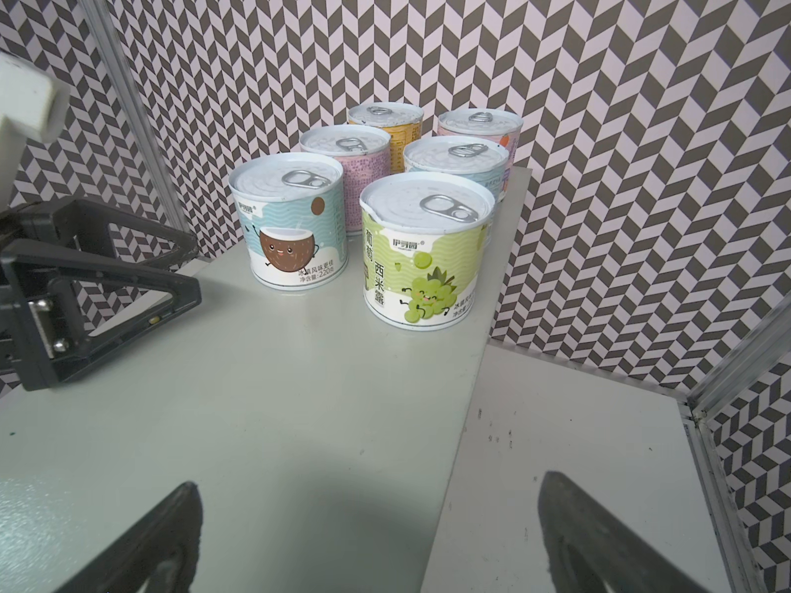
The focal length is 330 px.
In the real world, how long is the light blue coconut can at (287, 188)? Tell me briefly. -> Around 4 inches, longest side.
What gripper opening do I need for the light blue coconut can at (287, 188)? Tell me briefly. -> Just about 3 inches.
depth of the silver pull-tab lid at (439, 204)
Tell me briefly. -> About 7 inches.
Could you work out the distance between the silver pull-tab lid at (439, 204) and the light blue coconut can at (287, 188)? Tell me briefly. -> approx 4 inches
